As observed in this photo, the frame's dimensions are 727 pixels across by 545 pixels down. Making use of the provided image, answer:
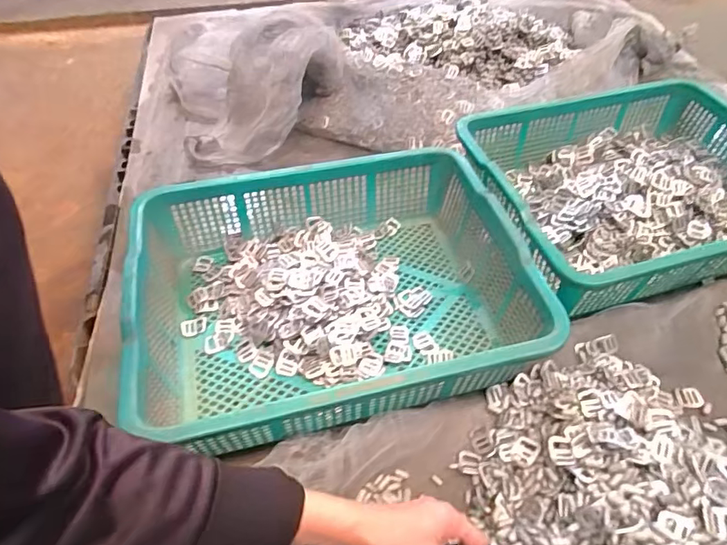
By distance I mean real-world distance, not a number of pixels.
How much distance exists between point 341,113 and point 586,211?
505 mm

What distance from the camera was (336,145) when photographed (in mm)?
961

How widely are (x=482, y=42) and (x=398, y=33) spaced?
0.181 metres

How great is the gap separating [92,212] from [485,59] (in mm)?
873

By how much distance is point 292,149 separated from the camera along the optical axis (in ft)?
3.053

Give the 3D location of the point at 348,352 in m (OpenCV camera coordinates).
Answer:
(-0.019, 0.100, 0.607)

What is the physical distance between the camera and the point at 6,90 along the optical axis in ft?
4.573

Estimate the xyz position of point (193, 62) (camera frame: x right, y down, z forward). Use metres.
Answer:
(-0.346, -0.427, 0.997)

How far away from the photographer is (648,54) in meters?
1.192

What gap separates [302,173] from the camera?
2.308 feet

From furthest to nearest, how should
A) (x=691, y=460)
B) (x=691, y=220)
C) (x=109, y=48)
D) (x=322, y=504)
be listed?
(x=109, y=48) > (x=691, y=220) > (x=691, y=460) > (x=322, y=504)

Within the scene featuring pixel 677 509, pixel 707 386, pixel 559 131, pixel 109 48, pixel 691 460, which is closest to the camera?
pixel 677 509

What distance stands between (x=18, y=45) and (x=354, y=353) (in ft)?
5.187

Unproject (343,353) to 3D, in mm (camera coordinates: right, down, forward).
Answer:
(-25, 101, 606)

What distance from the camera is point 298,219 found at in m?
0.757

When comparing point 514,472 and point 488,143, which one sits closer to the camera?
point 514,472

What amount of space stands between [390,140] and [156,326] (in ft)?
1.860

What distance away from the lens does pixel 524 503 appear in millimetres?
500

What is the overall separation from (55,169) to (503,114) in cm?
100.9

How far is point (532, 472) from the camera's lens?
1.713ft

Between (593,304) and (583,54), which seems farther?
(583,54)

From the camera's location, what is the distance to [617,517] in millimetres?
436
